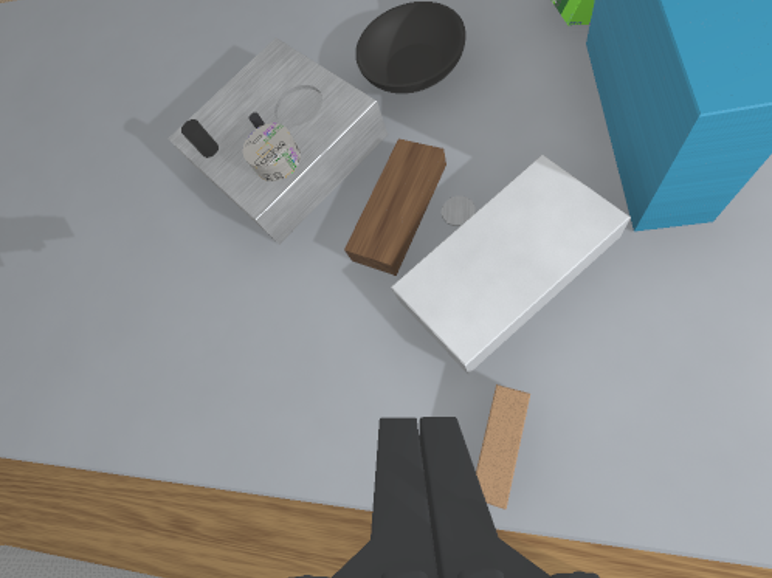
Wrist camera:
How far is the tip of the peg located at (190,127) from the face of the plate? Roughly 1.0 inches
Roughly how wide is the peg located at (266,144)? Roughly 1.4 inches
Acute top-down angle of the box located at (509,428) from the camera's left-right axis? Roughly 73 degrees
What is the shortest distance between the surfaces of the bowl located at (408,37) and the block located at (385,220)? Roughly 1.6 inches
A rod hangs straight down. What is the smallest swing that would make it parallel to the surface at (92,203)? Roughly 90 degrees
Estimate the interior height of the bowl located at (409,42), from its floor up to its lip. Roughly 0.9 inches
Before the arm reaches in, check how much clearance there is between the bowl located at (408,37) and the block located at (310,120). Roughly 0.7 inches
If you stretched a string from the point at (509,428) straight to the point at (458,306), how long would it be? Roughly 2.9 inches
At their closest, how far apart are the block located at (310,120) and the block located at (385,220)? Roughly 0.9 inches
